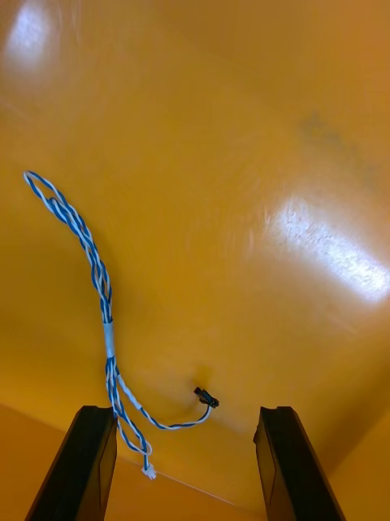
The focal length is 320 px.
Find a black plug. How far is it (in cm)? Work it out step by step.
Pixel: (203, 396)
Endpoints: (194, 390), (216, 406)
Span in the image = sqrt((216 - 194)**2 + (406 - 390)**2) = 27 px
Actual span ~ 1.6 cm
Depth = focal length * actual span / span in the image = 320 * 1.6 / 27 = 19.0 cm
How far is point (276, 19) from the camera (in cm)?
13.7
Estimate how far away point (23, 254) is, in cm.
14.9
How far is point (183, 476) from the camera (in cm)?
19.1
